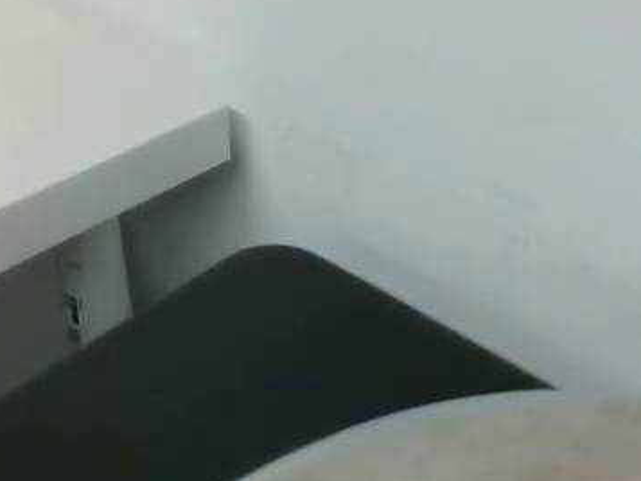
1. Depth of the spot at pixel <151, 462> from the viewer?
39.5cm
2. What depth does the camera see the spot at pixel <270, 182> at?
55.6cm
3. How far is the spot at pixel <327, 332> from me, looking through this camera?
45.8cm
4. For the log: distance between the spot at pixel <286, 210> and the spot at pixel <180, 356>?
13.5cm
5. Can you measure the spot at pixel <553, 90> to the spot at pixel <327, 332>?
13.5cm
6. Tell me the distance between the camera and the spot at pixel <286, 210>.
55.6cm
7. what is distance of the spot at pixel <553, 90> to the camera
40.6cm
